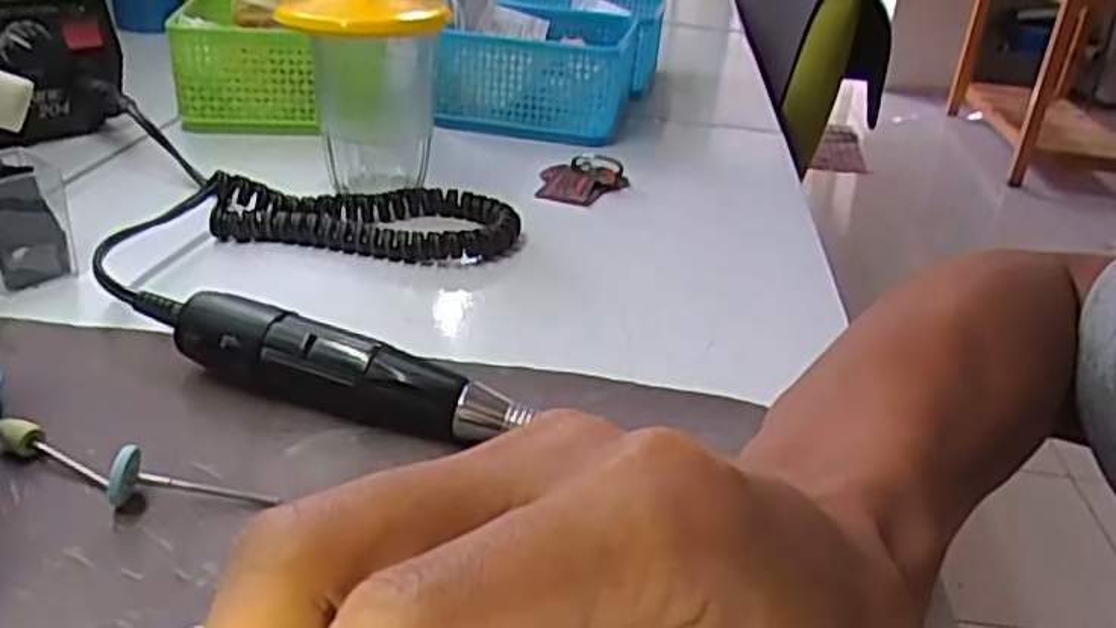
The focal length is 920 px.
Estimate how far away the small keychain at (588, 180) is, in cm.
52.9
